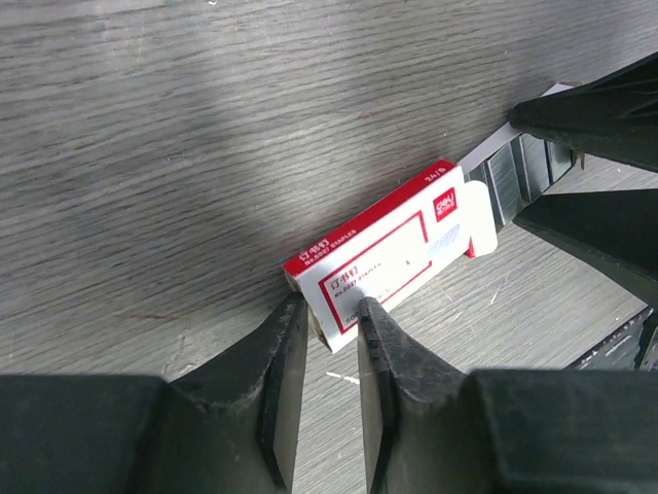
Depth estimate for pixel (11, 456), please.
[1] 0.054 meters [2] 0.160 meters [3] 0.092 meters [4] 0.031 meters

4

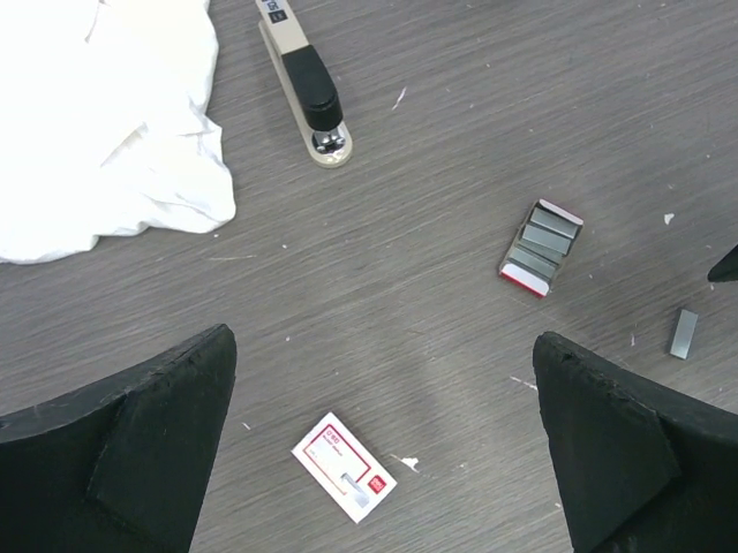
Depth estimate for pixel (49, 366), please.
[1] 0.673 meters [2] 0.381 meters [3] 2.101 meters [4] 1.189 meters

2

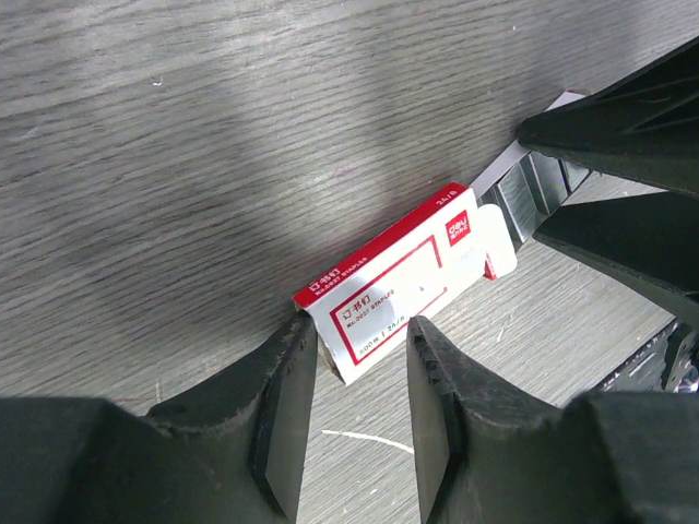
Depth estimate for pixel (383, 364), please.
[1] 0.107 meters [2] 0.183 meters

2

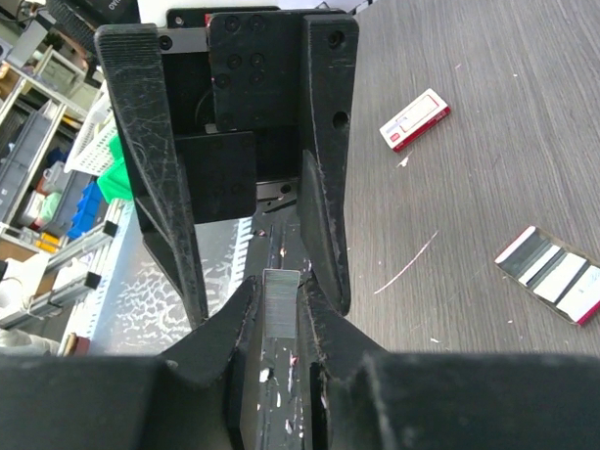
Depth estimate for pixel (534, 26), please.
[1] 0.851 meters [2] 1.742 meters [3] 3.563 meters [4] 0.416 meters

4

